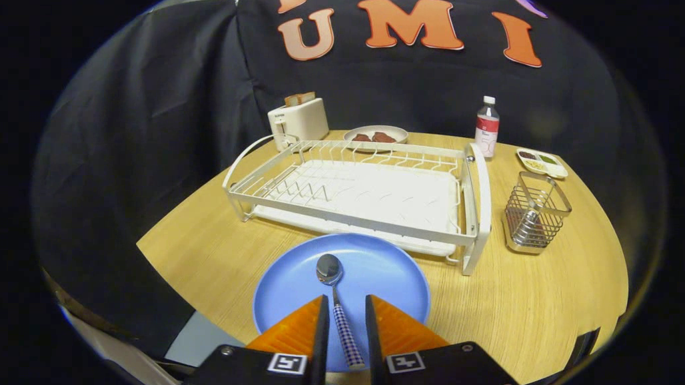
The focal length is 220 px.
which of the white dish rack at (348, 220) and the white toaster at (298, 119) does the camera see from farther away -> The white toaster.
Please estimate how far the metal spoon at (330, 268) lies from the blue plate at (393, 273). In cm, please. A rough figure will do. -> 7 cm.
What's the depth of the spot at (331, 246) in this frame, in cm? A rough figure will do. -> 25 cm.
Depth to the blue plate at (393, 273), please. In cm, please. A rough figure will do. -> 22 cm.
Work out how far the white dish rack at (348, 220) is from the small bottle at (487, 127). In cm, please. A rough figure will do. -> 41 cm.
Which is nearest the camera out of the metal spoon at (330, 268) and the small bottle at (487, 127)? -> The metal spoon.
How far is the spot at (331, 246) located from the white toaster at (298, 119), in cm? A rough figure will do. -> 42 cm.
I need to know: is the spot at (280, 268) nearer the camera than the spot at (326, 153) is? -> Yes.
